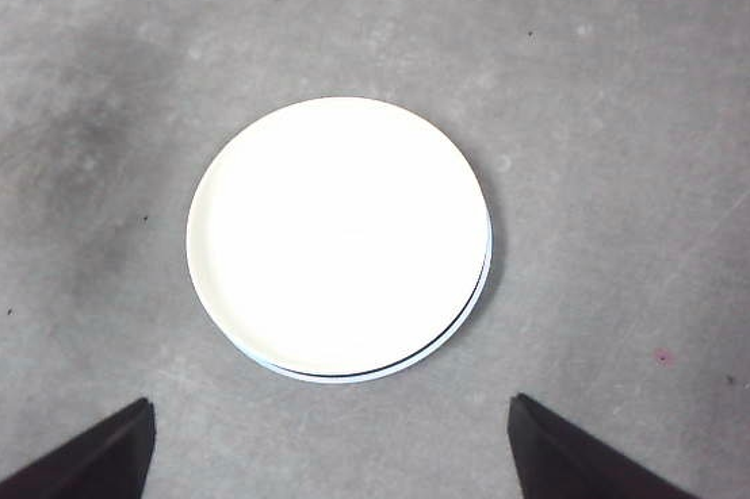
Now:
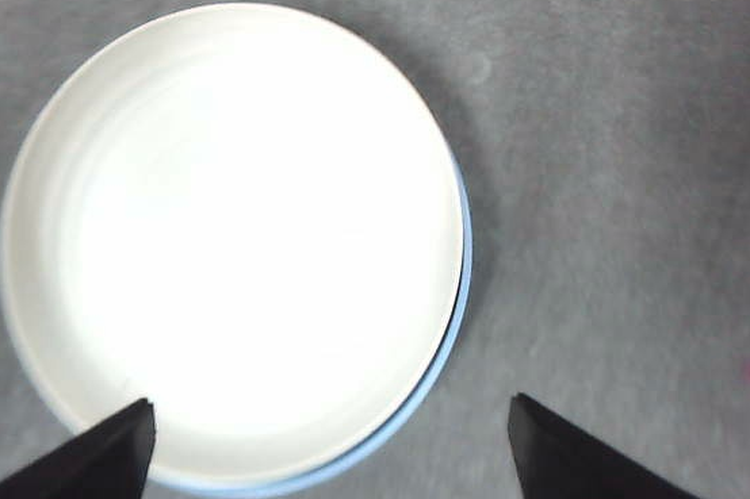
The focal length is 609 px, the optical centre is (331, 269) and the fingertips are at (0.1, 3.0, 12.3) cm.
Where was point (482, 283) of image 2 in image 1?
[493, 286]
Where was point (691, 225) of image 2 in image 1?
[628, 266]
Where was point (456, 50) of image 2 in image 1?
[490, 152]
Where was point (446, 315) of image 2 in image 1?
[465, 298]
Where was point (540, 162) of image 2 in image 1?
[537, 220]
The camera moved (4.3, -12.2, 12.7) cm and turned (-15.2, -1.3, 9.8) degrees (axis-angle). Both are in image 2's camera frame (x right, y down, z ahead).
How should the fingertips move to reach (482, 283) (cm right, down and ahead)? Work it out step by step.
In image 1: (493, 286)
Lens distortion: small
Corrected for the turn = (493, 286) rotated by (15.2, 1.3, -9.8) degrees = (500, 91)
Shift in y = 91 - 283 = -192 px
Pixels from centre = 91 - 269 = -178 px
Depth = (focal length · move down - pixels from centre · move ahead) / shift = (609 · (-12.2) - (-178) · 12.7) / (-192) = (-7429.8 - (-2260.6)) / (-192) = -5169.2 / (-192) = 26.9 cm
Right of the camera = (x - centre x) · depth / focal length = (482 - 331) · 26.9 / 609 = 6.7 cm
Down from the camera = (y - centre y) · depth / focal length = (283 - 269) · 26.9 / 609 = 0.6 cm
Offset = (right, down, depth) - fingertips = (6.7, 0.6, 26.9) - (0.1, 3.0, 12.3) = (6.6, -2.4, 14.6) cm
Between the fingers? no
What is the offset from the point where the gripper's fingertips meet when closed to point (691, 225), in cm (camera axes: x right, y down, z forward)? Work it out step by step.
In image 1: (628, 266)
Lens distortion: small
Corrected for the turn = (628, 266) rotated by (15.2, 1.3, -9.8) degrees = (641, 44)
Shift in y = 44 - 225 = -181 px
Pixels from centre = 44 - 269 = -225 px
Depth = (focal length · move down - pixels from centre · move ahead) / shift = (609 · (-12.2) - (-225) · 12.7) / (-181) = (-7429.8 - (-2857.5)) / (-181) = -4572.3 / (-181) = 25.3 cm
Right of the camera = (x - centre x) · depth / focal length = (691 - 331) · 25.3 / 609 = 15.0 cm
Down from the camera = (y - centre y) · depth / focal length = (225 - 269) · 25.3 / 609 = -1.8 cm
Offset = (right, down, depth) - fingertips = (15.0, -1.8, 25.3) - (0.1, 3.0, 12.3) = (14.9, -4.8, 13.0) cm
Between the fingers? no
